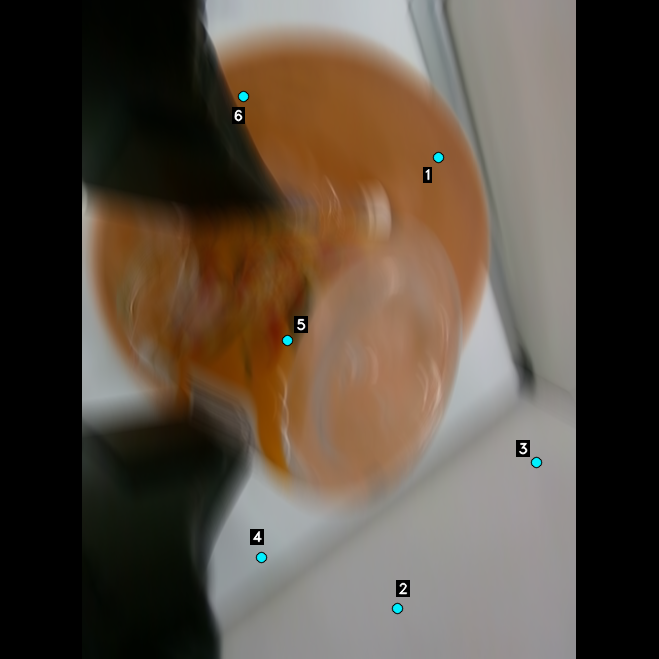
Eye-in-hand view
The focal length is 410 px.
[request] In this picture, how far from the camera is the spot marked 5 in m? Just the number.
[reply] 0.074
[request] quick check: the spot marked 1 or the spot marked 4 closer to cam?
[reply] spot marked 1
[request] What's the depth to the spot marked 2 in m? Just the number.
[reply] 0.533
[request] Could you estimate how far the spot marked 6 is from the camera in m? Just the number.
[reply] 0.269
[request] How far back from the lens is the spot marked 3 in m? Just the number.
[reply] 0.611
